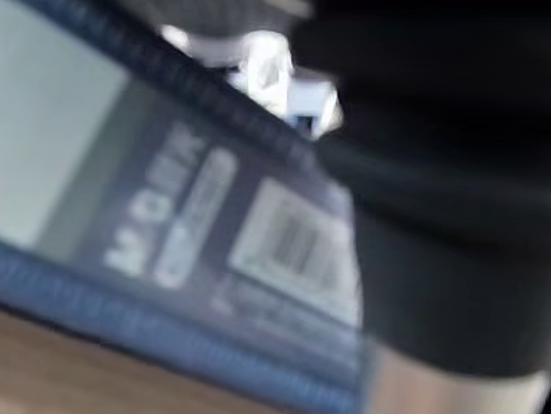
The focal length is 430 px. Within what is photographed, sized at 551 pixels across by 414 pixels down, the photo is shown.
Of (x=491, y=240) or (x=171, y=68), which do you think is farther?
(x=171, y=68)

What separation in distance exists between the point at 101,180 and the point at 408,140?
0.042 meters

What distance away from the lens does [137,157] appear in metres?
0.065

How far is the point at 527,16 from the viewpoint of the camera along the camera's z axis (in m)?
0.041

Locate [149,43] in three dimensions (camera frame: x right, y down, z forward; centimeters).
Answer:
(-1.8, -2.3, 6.7)

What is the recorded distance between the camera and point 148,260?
6.4 cm

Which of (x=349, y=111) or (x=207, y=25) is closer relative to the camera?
(x=349, y=111)

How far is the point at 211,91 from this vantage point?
6.9cm

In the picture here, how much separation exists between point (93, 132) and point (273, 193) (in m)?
0.027

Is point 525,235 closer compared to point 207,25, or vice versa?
point 525,235

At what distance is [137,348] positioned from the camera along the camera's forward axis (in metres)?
0.063

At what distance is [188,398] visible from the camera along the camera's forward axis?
0.075 metres

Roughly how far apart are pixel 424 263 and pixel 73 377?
2.44 inches

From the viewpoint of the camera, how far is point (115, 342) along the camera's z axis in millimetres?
63

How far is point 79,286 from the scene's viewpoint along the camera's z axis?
6.1 centimetres

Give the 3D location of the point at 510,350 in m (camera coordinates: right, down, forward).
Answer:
(0.029, 0.018, 0.051)

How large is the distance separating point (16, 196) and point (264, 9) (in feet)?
0.153

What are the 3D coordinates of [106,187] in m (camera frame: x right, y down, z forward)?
(-0.024, -0.002, 0.063)

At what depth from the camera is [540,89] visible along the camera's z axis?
4.2cm

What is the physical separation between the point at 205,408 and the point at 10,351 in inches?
1.34
